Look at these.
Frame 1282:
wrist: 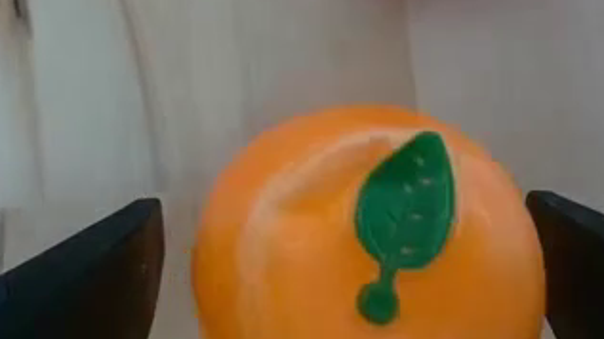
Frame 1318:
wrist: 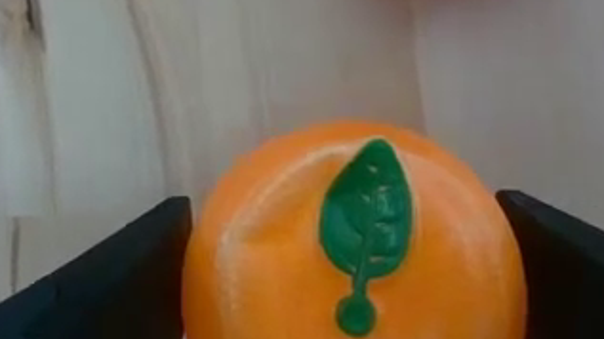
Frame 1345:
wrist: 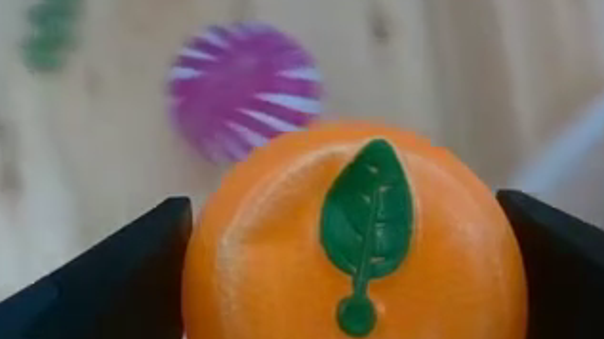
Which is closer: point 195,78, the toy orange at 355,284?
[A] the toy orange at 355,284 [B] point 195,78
A

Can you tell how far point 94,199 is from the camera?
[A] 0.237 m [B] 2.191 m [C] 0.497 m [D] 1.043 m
A

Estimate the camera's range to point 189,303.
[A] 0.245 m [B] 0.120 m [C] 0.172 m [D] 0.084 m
D

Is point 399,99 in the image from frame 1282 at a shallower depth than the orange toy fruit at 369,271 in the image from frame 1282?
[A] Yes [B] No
B

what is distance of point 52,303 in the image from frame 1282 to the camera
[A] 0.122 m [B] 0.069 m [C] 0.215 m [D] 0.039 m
B

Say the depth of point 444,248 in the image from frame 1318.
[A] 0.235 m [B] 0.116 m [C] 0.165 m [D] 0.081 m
D

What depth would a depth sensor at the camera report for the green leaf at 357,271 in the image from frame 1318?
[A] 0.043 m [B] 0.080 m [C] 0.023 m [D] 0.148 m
B

